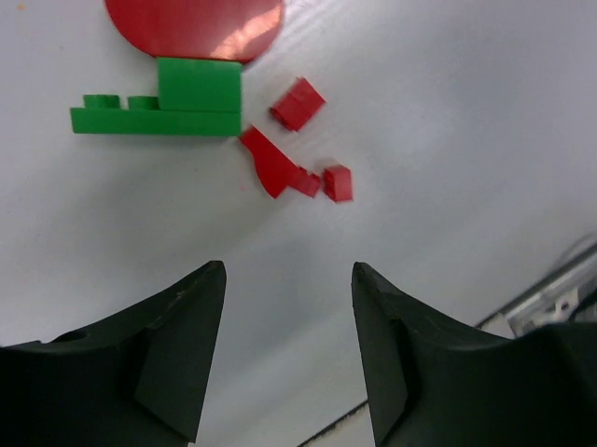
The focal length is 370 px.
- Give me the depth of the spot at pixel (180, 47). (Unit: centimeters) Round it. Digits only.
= 13
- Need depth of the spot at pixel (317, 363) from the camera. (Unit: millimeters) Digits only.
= 239
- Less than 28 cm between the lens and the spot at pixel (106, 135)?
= yes
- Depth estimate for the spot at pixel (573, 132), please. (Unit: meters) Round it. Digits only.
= 0.22
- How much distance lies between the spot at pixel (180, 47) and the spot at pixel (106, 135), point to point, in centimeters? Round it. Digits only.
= 6
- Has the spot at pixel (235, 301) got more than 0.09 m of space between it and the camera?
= yes
